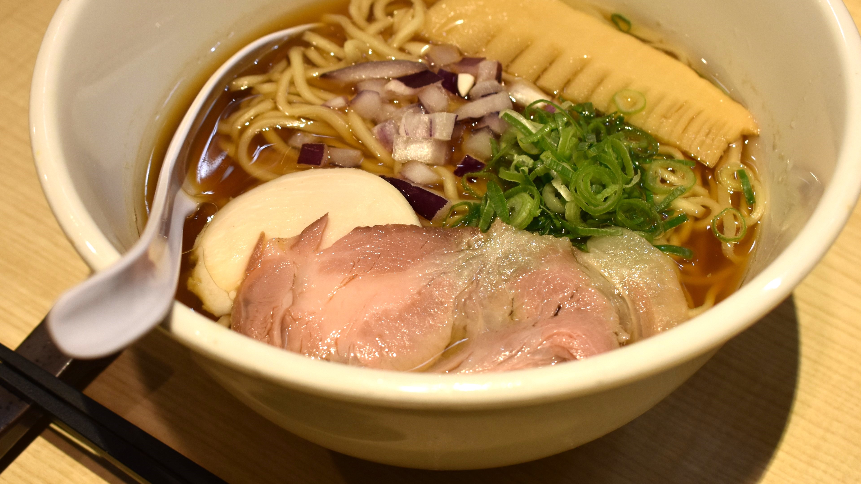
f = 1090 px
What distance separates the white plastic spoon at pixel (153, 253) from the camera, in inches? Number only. 11.3
